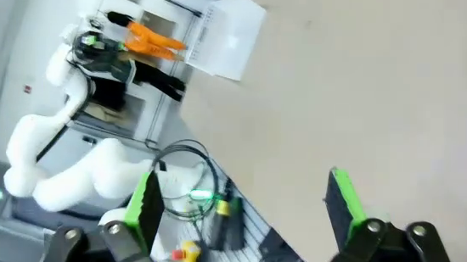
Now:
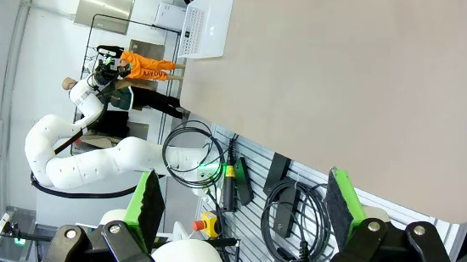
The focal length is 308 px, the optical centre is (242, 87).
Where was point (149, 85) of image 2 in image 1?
[153, 61]
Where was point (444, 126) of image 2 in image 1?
out of view
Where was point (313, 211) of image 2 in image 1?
out of view
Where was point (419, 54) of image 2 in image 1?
out of view
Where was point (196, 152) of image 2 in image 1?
[188, 173]
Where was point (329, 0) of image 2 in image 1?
[411, 77]
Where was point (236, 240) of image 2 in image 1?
out of view
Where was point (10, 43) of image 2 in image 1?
out of view
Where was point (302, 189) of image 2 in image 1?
out of view
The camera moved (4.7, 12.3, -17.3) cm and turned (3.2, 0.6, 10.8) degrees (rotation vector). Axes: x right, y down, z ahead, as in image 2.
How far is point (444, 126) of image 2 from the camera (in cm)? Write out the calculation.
Match in image 1: out of view, so can't triangulate
Depth ~ 29.7 cm
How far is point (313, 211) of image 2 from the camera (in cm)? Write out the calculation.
Match in image 1: out of view, so can't triangulate
Depth ~ 65.8 cm
